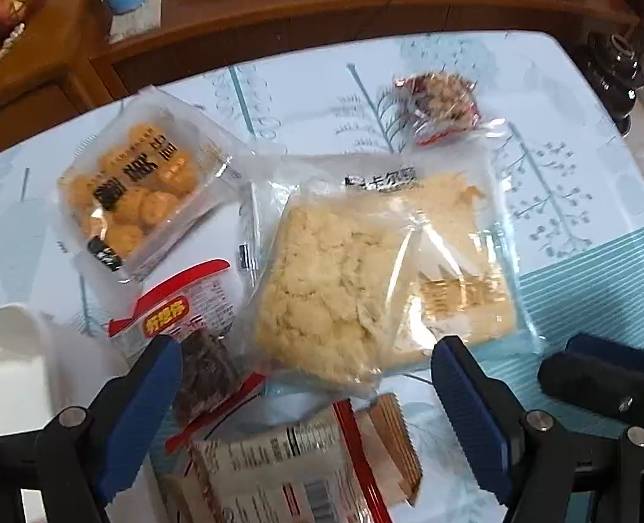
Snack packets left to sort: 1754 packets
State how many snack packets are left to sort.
1754 packets
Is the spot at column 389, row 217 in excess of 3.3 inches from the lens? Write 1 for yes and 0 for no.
1
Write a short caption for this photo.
Packaged snacks on a patterned table
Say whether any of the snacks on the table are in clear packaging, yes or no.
Yes, some are
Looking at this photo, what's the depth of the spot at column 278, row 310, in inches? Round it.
6 inches.
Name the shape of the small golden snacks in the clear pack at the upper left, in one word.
Round
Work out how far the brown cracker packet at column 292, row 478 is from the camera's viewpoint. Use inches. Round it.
6 inches.
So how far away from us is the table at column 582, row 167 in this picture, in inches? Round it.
9 inches.
